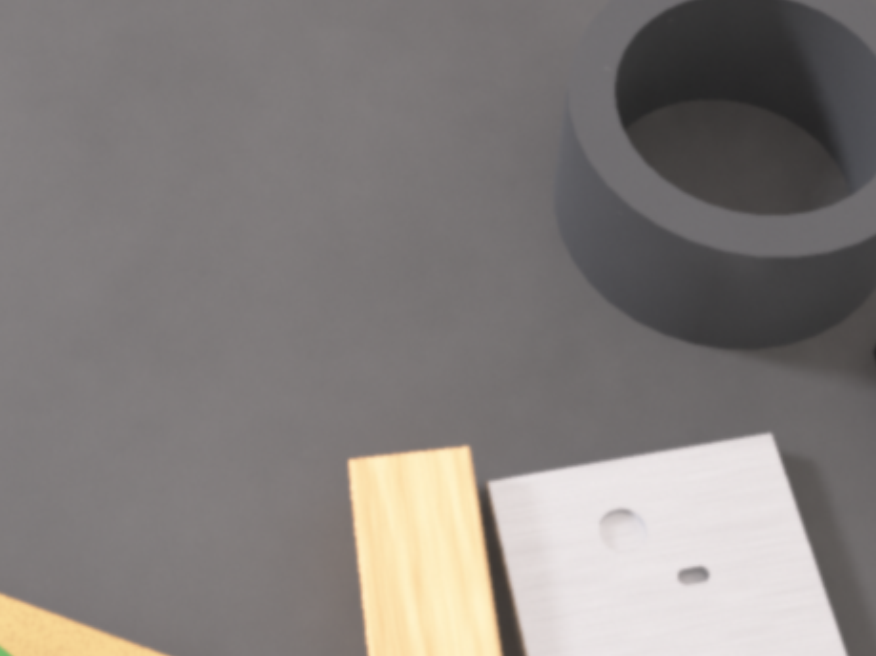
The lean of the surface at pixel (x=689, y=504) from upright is 90°.
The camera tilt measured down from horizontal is 60°.
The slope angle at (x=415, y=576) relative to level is 0°.
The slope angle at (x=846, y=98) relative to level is 90°.
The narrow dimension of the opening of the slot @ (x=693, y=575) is 4 mm.
